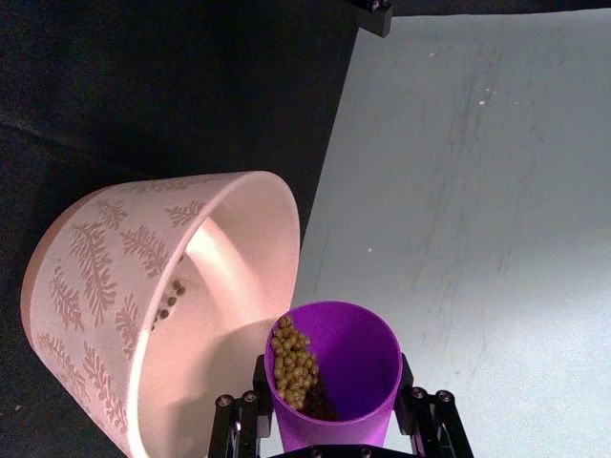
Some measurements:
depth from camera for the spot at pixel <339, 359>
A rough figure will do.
17 cm or so.
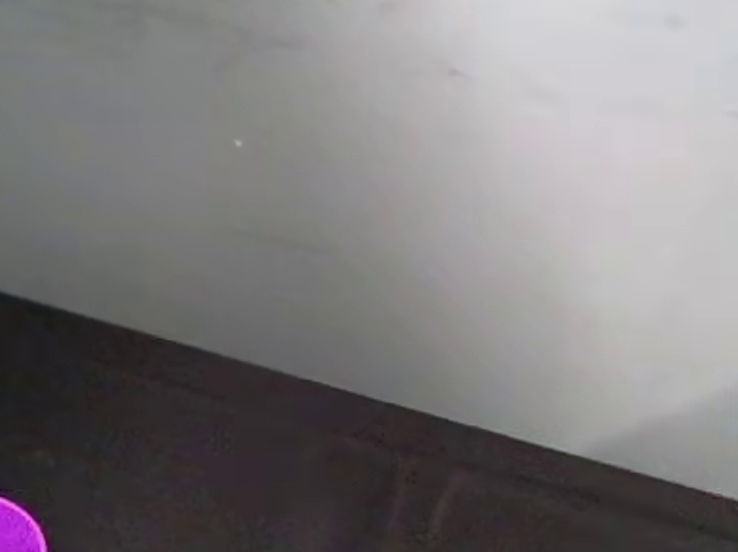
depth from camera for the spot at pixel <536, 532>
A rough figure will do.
34 cm or so.
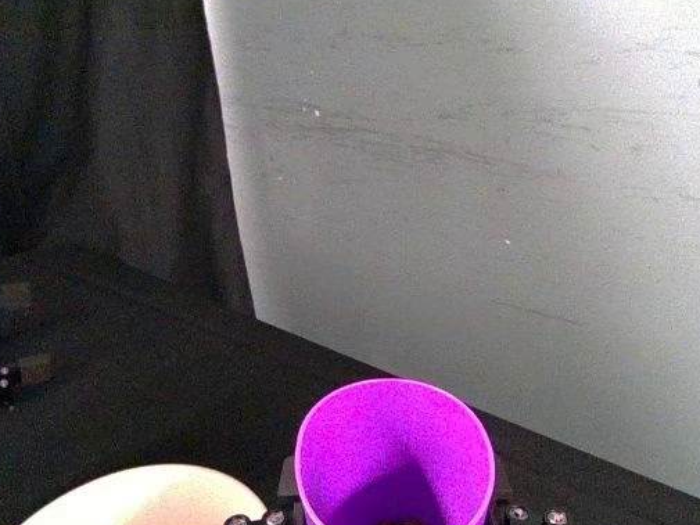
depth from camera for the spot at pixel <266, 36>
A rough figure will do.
85 cm or so.
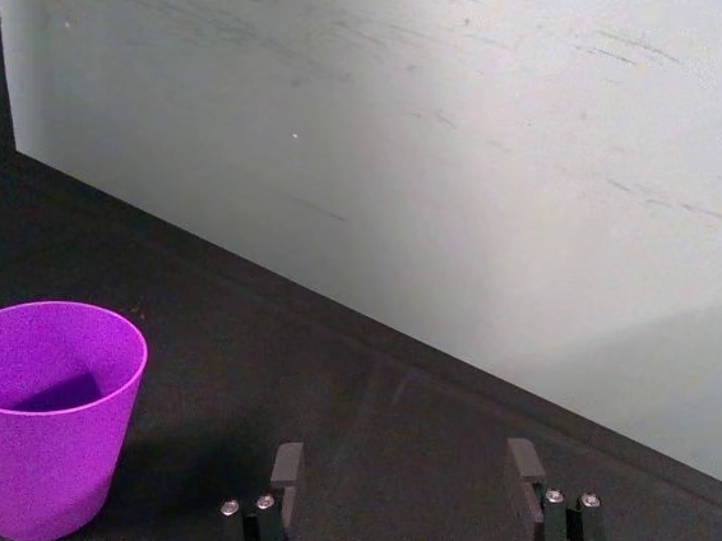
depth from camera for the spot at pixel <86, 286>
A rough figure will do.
36 cm or so.
